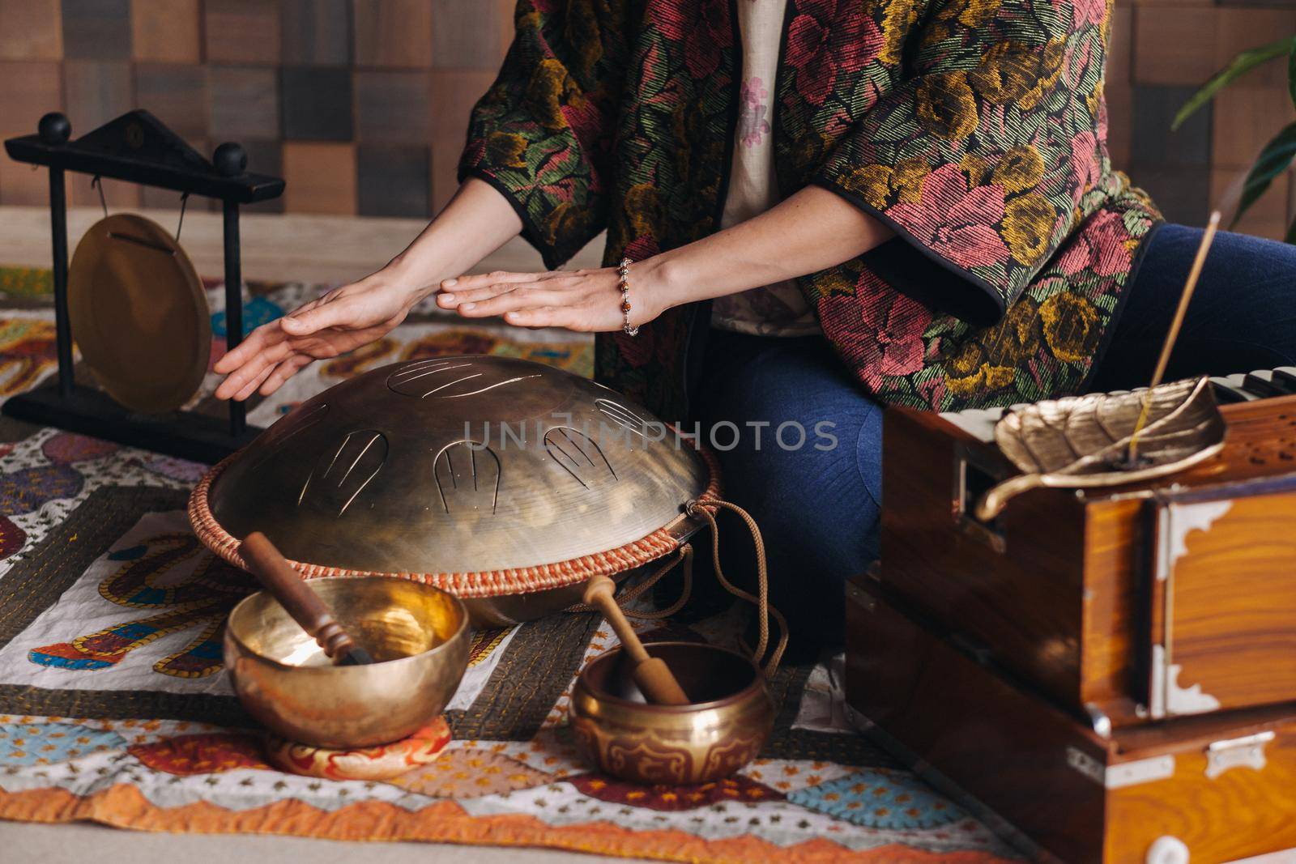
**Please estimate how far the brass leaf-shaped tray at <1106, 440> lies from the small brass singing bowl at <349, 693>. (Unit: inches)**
Roughly 22.4 in in a straight line.

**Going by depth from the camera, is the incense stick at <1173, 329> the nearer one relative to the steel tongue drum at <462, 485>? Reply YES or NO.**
YES

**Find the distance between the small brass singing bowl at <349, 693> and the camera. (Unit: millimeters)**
1557 mm from the camera.

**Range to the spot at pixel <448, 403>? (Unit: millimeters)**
1838 mm from the camera.

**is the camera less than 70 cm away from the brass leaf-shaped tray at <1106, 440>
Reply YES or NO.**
NO

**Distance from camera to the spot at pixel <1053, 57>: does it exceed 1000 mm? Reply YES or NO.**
YES

